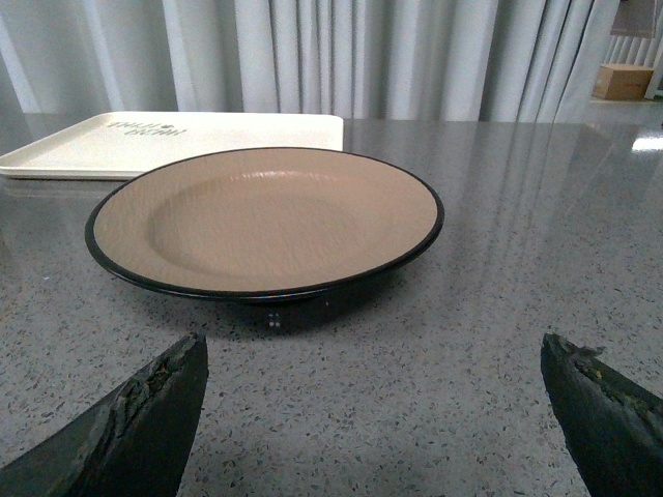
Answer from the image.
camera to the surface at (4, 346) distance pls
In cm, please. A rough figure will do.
approximately 22 cm
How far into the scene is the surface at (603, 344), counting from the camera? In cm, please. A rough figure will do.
approximately 23 cm
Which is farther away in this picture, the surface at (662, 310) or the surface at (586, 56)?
the surface at (586, 56)
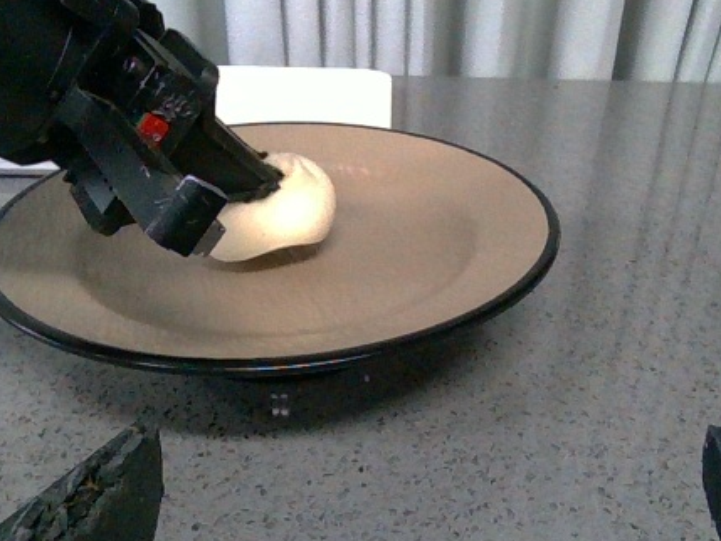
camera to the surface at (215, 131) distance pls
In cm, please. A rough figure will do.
approximately 25 cm
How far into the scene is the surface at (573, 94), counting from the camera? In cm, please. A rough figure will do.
approximately 65 cm
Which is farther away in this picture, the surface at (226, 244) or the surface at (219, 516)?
the surface at (226, 244)
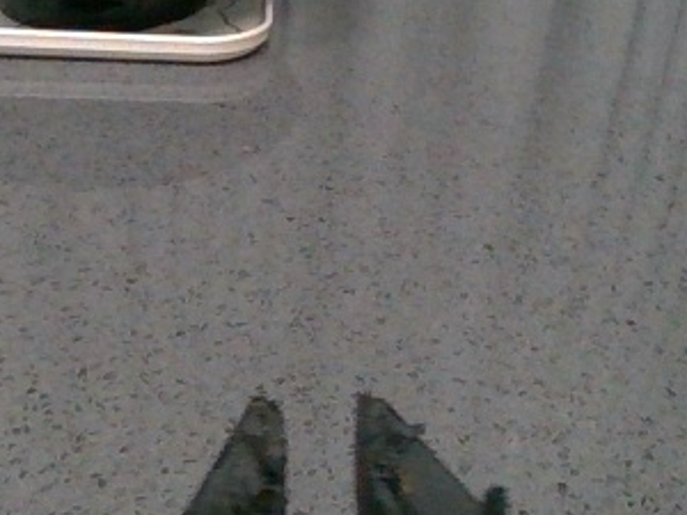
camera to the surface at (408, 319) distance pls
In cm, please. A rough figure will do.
approximately 27 cm
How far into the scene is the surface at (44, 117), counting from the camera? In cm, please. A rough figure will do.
approximately 36 cm
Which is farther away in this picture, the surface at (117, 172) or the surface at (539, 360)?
the surface at (117, 172)
